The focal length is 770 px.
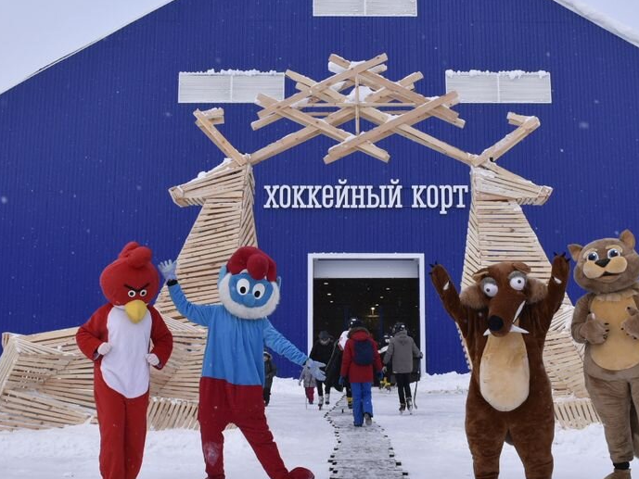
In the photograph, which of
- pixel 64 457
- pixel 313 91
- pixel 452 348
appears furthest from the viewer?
pixel 452 348

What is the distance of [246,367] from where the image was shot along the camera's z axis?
4957 millimetres

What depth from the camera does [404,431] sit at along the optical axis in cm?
842

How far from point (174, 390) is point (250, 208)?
2.19 meters

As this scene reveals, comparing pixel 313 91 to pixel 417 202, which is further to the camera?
pixel 417 202

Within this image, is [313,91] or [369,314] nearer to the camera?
[313,91]

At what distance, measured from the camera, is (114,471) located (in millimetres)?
4588

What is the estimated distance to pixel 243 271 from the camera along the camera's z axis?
5.20 metres

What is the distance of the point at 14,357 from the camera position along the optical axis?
23.2 feet

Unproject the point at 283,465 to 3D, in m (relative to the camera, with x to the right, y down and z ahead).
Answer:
(-0.22, 1.38, 4.71)

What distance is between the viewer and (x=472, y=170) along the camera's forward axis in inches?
324

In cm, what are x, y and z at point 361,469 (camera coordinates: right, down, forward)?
(31, 170, 567)

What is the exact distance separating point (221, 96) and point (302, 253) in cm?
379

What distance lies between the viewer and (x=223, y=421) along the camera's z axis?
16.0 ft

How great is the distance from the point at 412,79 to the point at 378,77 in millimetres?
406

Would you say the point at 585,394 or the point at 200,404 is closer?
the point at 200,404

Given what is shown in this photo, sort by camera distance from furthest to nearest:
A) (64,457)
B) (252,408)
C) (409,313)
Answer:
(409,313), (64,457), (252,408)

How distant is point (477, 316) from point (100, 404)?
245 cm

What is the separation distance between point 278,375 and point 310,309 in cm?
166

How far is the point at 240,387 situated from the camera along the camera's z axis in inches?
193

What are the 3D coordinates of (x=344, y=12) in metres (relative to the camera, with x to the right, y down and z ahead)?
(0.56, -4.99, 17.04)

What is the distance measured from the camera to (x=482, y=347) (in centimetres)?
497

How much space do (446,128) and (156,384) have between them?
37.5 feet
